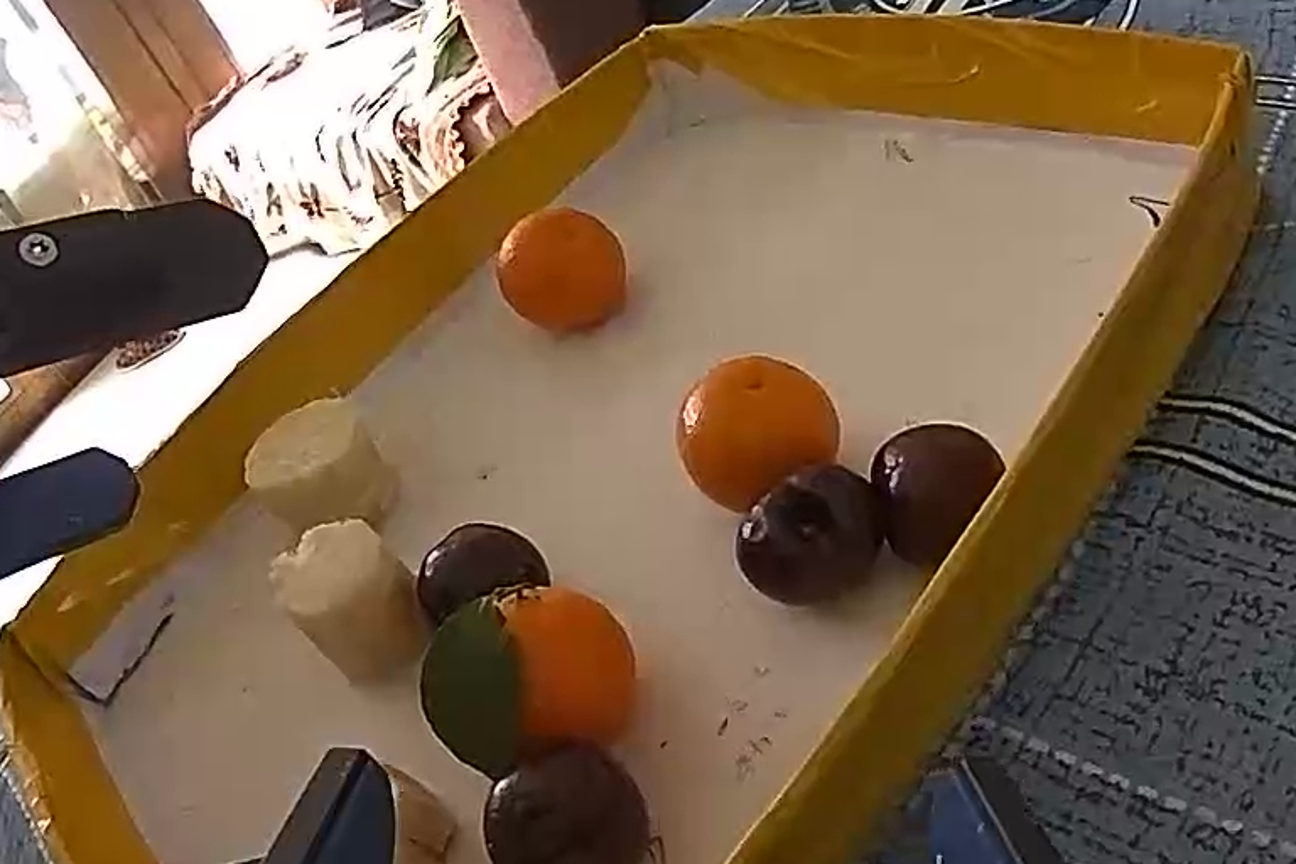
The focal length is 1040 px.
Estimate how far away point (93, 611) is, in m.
0.275
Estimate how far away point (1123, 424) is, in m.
0.190
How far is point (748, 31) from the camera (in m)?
0.336
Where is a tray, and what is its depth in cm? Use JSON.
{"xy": [996, 228], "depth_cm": 27.0}
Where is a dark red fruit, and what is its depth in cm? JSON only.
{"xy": [930, 480], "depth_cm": 19.3}
